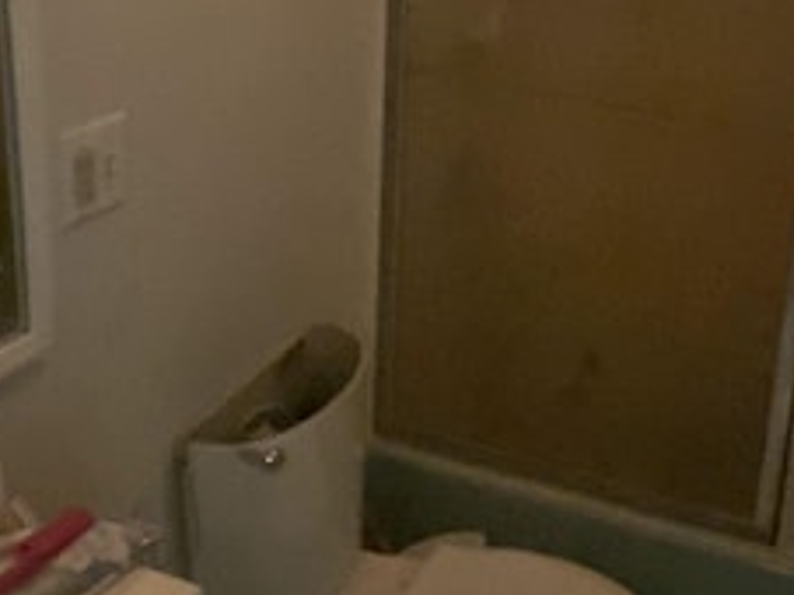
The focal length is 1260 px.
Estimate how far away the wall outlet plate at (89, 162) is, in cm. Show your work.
Edge pixels: (93, 118), (92, 218)
Real span ~ 11.5 cm
Span in the image = sqrt((93 - 92)**2 + (218 - 118)**2) = 100 px
Distance from the camera = focal length * real span / span in the image = 1260 * 11.5 / 100 = 144.9 cm
